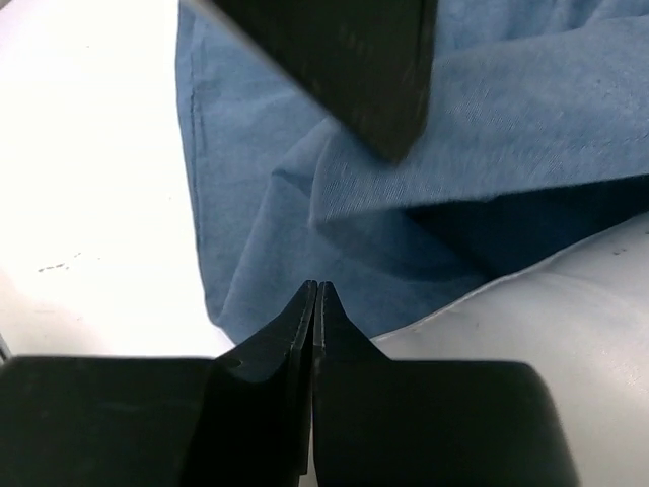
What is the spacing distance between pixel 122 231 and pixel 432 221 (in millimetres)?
239

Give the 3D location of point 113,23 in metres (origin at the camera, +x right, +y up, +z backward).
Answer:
(-0.206, 0.202, -0.367)

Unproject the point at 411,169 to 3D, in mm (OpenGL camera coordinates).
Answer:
(19, 17, -98)

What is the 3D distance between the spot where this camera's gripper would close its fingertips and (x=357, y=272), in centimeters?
11.8

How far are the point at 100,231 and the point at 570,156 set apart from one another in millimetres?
328

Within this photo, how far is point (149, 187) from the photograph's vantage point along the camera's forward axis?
319mm

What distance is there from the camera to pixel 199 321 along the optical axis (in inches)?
11.26

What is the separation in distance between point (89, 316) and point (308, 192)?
19.4cm

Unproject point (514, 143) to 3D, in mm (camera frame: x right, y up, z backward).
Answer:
(48, 26, -105)

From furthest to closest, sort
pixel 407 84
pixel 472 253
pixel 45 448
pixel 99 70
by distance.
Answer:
1. pixel 99 70
2. pixel 472 253
3. pixel 407 84
4. pixel 45 448

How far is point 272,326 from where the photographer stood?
9.9 centimetres

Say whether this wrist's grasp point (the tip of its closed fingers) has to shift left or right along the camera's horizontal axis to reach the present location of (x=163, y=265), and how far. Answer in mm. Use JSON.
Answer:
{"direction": "left", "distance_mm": 123}

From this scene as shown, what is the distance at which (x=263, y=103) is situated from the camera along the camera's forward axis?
12.25 inches

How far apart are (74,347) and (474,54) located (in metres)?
0.329

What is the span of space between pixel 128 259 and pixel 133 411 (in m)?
0.312

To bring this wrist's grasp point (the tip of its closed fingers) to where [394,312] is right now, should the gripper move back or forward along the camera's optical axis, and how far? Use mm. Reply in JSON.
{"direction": "forward", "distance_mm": 106}

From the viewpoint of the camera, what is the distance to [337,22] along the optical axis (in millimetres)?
65

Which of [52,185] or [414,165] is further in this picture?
[52,185]

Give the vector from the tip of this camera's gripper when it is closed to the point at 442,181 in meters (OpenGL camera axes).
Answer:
(0.033, 0.034, 0.048)

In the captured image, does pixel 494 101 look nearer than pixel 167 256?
Yes

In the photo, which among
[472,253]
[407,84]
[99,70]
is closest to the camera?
[407,84]

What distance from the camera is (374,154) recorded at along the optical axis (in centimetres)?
9.2

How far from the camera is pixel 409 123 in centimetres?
8.7

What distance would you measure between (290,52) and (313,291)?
0.272ft

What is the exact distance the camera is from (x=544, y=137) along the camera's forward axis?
0.352 ft

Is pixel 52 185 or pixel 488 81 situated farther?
pixel 52 185

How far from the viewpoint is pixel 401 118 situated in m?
0.085
